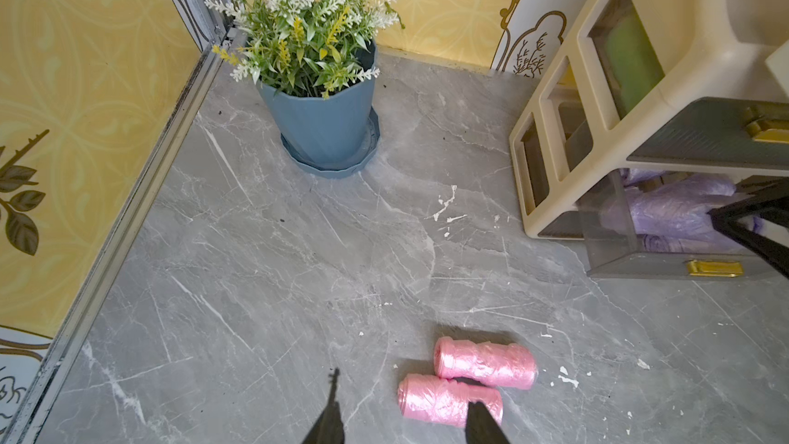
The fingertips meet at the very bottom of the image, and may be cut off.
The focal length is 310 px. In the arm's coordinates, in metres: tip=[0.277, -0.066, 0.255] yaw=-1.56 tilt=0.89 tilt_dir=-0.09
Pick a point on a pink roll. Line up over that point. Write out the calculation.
Pink roll: pixel (433, 399)
Where the gripper would land: (371, 398)
Offset right in the picture ≈ 0.058 m
Offset up in the picture ≈ 0.000 m
Picture right, in the arm's axes = (cos(yaw), sin(yaw)) = (cos(-1.56), sin(-1.56)) = (0.011, -1.000)
Picture up, in the arm's axes = (-sin(yaw), cos(yaw)) = (1.000, 0.011)
Move = offset right · picture right + offset up · picture up = 0.058 · (0.011, -1.000) + 0.000 · (1.000, 0.011) = (0.001, -0.058) m
New position = tip + move = (0.277, -0.066) + (0.001, -0.058) = (0.278, -0.124) m
Distance to move = √(0.001² + (-0.058)²) = 0.058 m
Lined up already (within 0.02 m)? 0.058 ≥ 0.02, so no
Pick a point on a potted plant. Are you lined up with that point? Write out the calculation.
Potted plant: pixel (305, 55)
Where the gripper would land: (371, 398)
Offset right in the picture ≈ -0.073 m
Offset up in the picture ≈ 0.262 m
Picture right, in the arm's axes = (cos(yaw), sin(yaw)) = (cos(-1.56), sin(-1.56)) = (0.011, -1.000)
Picture up, in the arm's axes = (-sin(yaw), cos(yaw)) = (1.000, 0.011)
Move = offset right · picture right + offset up · picture up = -0.073 · (0.011, -1.000) + 0.262 · (1.000, 0.011) = (0.261, 0.076) m
New position = tip + move = (0.277, -0.066) + (0.261, 0.076) = (0.538, 0.010) m
Distance to move = √(0.261² + 0.076²) = 0.272 m
Lined up (within 0.02 m)? 0.272 ≥ 0.02, so no
